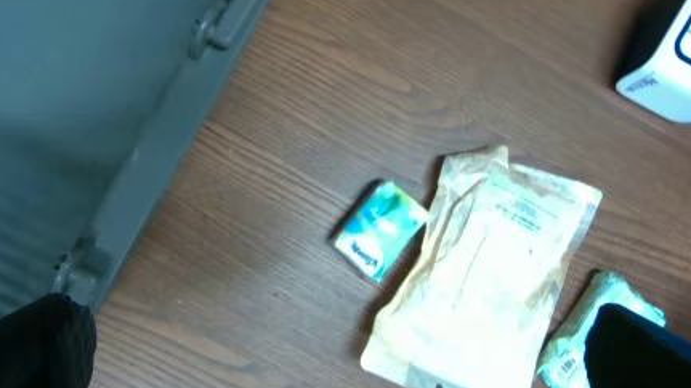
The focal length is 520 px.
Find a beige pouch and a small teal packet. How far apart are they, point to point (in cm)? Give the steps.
Beige pouch: pixel (462, 324), depth ≈ 43.6 cm
Small teal packet: pixel (387, 220), depth ≈ 44.0 cm
Gap in the image plane ≈ 10.8 cm
Depth gap = 44.0 − 43.6 = 0.4 cm
Distance = √(gap in the image plane² + depth gap²) = √(10.8² + 0.4²) = 10.8 cm
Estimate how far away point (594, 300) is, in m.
0.465
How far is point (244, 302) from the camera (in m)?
0.444
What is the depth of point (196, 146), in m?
0.455
